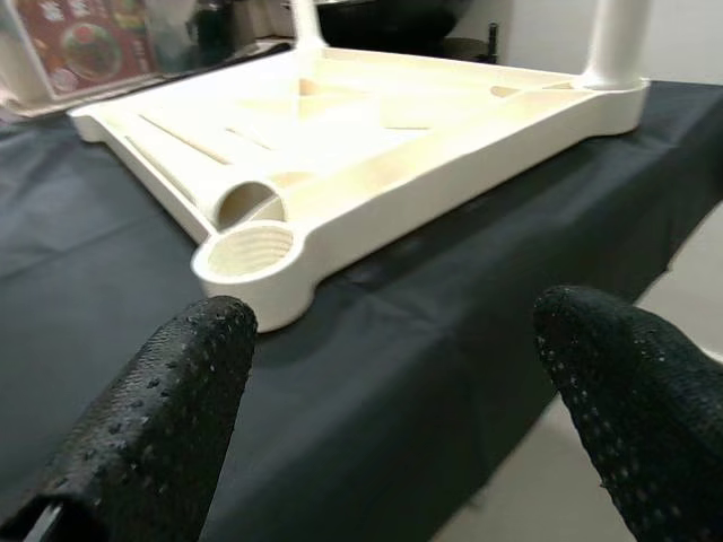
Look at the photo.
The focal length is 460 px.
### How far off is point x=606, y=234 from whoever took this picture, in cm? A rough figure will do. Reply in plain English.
It's about 30 cm away.

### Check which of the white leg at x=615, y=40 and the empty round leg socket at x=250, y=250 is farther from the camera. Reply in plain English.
It's the white leg.

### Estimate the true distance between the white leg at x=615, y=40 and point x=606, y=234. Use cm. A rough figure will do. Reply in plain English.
19 cm or so.

